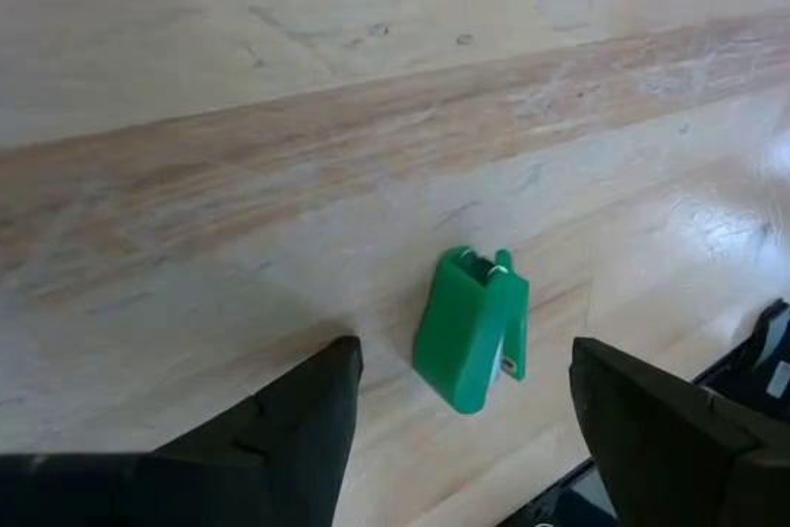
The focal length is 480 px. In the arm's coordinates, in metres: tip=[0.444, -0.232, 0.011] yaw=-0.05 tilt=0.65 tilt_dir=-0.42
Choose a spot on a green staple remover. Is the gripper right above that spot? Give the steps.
Green staple remover: pixel (471, 330)
Going straight down, the gripper lands at: (460, 351)
Gap right in the picture ≈ 0.002 m
Gap up in the picture ≈ 0.006 m
Picture right, in the arm's axes = (cos(yaw), sin(yaw)) = (cos(-0.05), sin(-0.05)) = (0.999, -0.050)
Picture up, in the arm's axes = (-sin(yaw), cos(yaw)) = (0.050, 0.999)
Move = gap right × picture right + gap up × picture up = 0.002 × (0.999, -0.050) + 0.006 × (0.050, 0.999) = (0.002, 0.006) m
Target = tip + move = (0.444, -0.232) + (0.002, 0.006) = (0.446, -0.226) m
Length of the move = √(0.002² + 0.006²) = 0.006 m
Lined up (within 0.02 m)? 0.006 < 0.02, so yes
